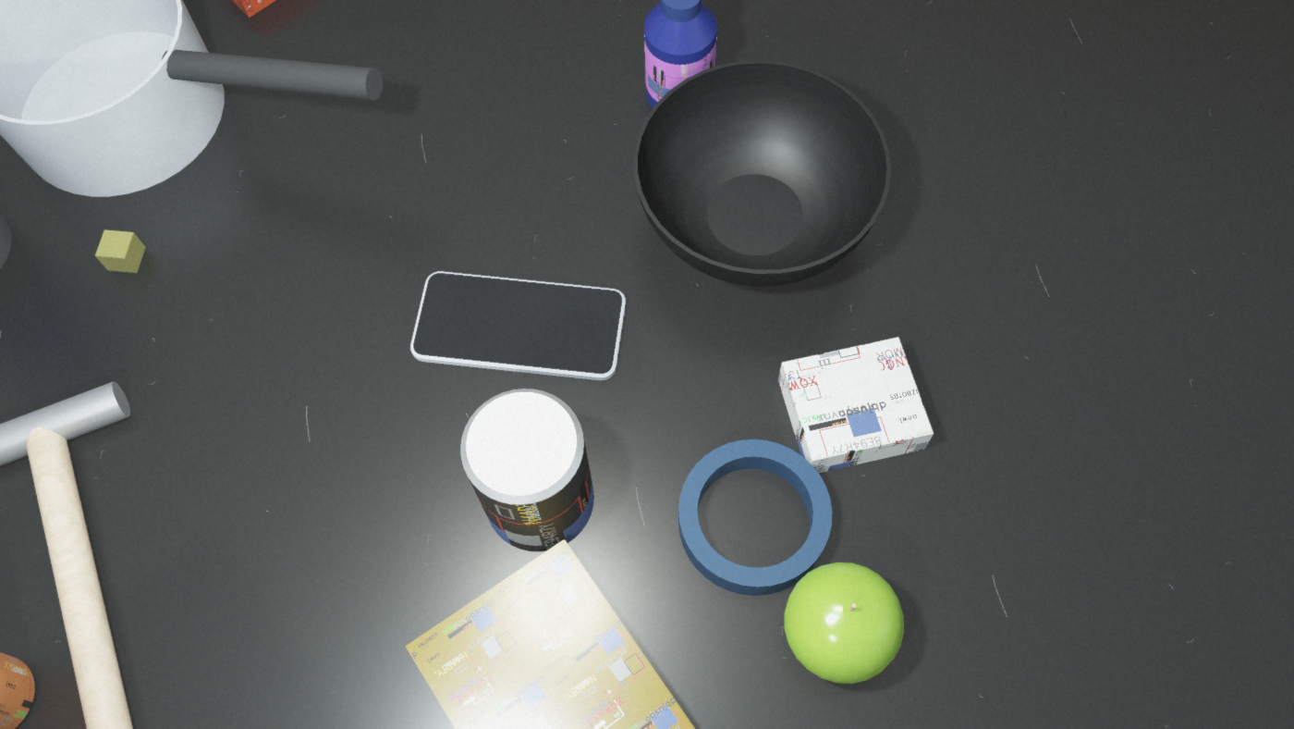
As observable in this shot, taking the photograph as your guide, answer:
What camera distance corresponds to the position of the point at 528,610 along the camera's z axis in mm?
717

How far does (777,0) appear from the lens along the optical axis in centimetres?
95.9

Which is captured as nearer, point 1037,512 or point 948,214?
point 1037,512

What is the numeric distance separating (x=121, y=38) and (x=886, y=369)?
687mm

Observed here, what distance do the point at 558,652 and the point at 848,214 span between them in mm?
380

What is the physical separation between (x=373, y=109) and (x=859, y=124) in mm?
388

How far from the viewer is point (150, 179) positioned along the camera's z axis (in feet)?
2.900

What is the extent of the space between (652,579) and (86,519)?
390mm

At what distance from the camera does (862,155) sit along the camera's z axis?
2.751 feet

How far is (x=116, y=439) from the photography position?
801 millimetres

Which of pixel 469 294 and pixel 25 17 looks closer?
pixel 469 294

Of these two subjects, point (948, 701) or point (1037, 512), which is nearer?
point (948, 701)

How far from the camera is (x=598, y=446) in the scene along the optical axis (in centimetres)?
79.2

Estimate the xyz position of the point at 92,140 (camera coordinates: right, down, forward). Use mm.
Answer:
(-403, -163, 825)

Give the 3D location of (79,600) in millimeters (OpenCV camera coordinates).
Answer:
(-364, 151, 727)

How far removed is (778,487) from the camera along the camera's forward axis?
0.777 metres

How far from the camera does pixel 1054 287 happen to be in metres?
0.838
